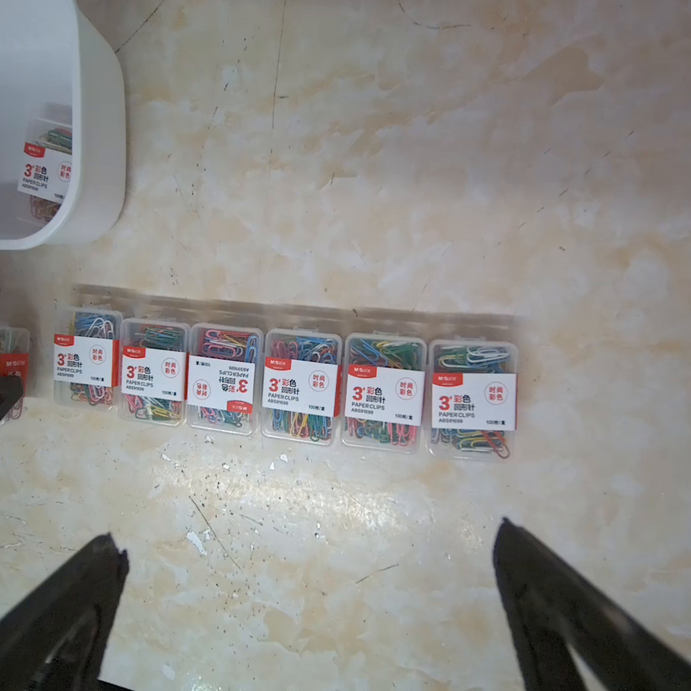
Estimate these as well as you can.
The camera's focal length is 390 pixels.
> left/right + up/down from the gripper's centerline to the white rounded plastic storage box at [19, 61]
A. 22.6 cm to the left, 13.1 cm up B. 22.6 cm to the right, 13.1 cm up C. 22.6 cm to the left, 13.1 cm down D. 22.6 cm to the right, 13.1 cm down
A. 22.6 cm to the left, 13.1 cm up
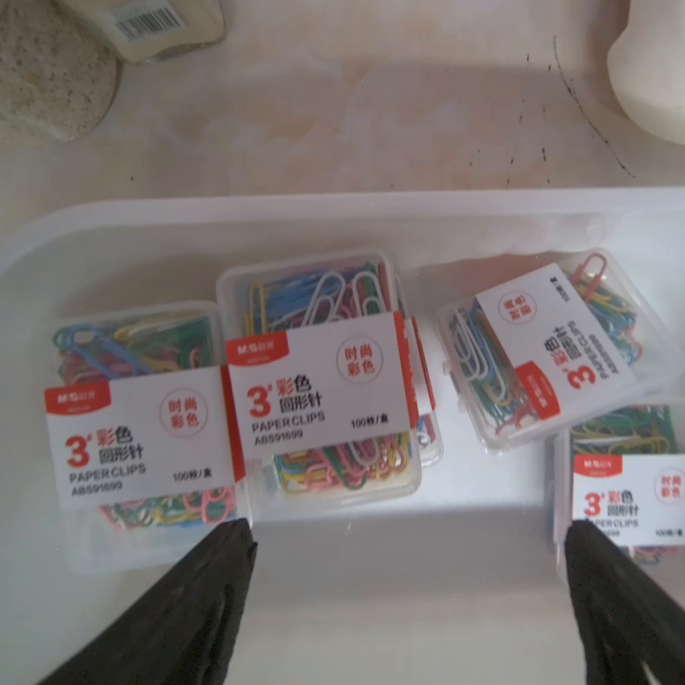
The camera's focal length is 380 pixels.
> left/right + up/down from the gripper's centerline to the white storage box at [413, 588]
A. 0.6 cm to the right, 7.8 cm down B. 0.6 cm to the right, 7.8 cm up
A. 0.6 cm to the right, 7.8 cm down
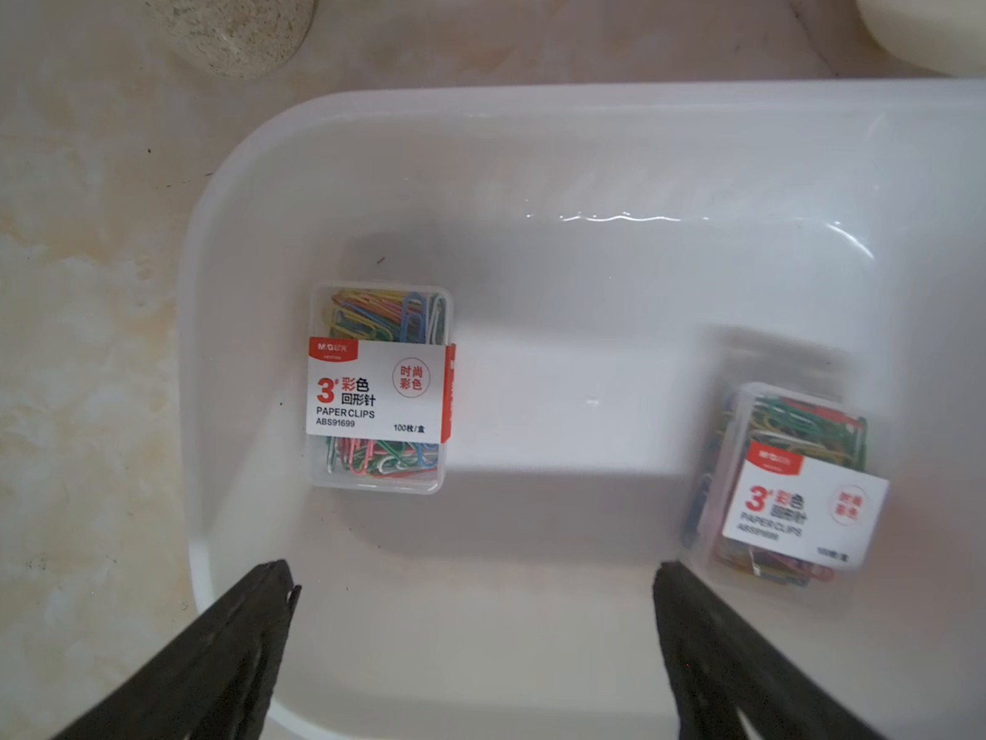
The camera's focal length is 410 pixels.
> left/right + up/down from the gripper's centerline to the white low-walled plastic storage box at [665, 240]
A. 7.6 cm to the left, 5.5 cm down B. 7.6 cm to the right, 5.5 cm up C. 7.6 cm to the right, 5.5 cm down D. 7.6 cm to the left, 5.5 cm up
B. 7.6 cm to the right, 5.5 cm up
